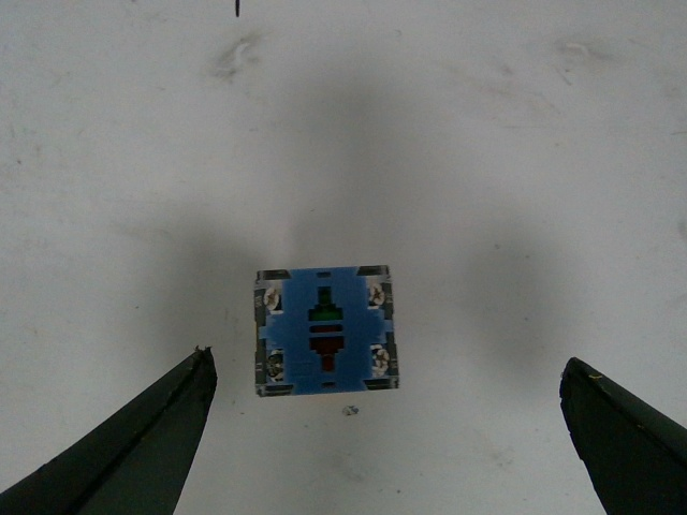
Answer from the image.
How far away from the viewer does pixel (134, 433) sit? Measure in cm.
7.1 centimetres
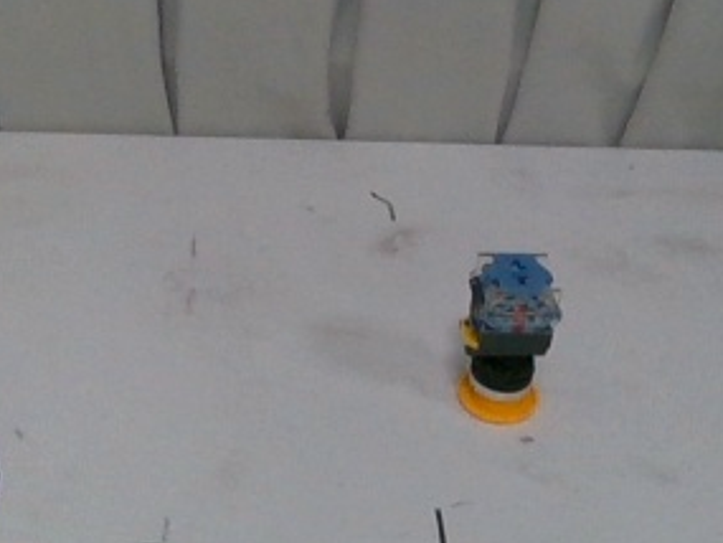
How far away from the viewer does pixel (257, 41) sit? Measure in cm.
64.0 centimetres
